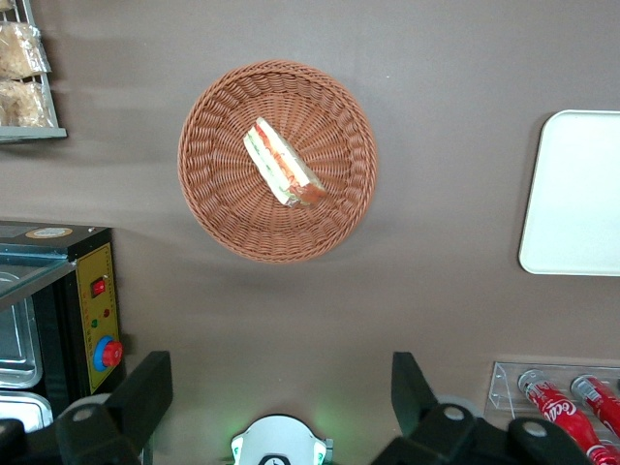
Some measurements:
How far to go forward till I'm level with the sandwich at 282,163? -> About 14.2 in.
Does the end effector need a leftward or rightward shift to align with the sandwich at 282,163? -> Left.
